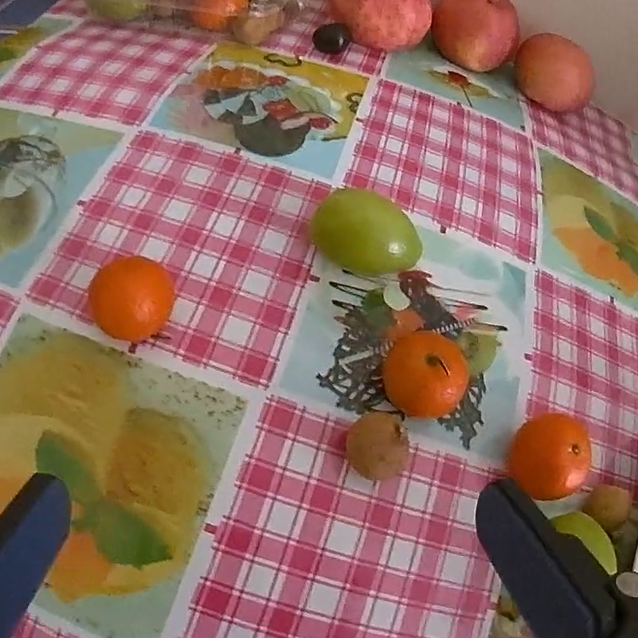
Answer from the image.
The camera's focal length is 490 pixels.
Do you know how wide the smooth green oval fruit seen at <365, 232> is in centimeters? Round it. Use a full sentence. For the smooth green oval fruit seen at <365, 232>, the width is 5 centimeters.
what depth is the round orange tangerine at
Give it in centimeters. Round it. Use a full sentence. The round orange tangerine appears at a camera distance of 19 centimeters.
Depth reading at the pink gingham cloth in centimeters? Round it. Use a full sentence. The z-distance from the camera to the pink gingham cloth is 24 centimeters.
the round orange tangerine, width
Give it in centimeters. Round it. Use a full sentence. For the round orange tangerine, the width is 4 centimeters.
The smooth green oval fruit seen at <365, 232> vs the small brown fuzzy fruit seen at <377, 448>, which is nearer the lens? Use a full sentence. Of the smooth green oval fruit seen at <365, 232> and the small brown fuzzy fruit seen at <377, 448>, the shallower in depth is the small brown fuzzy fruit.
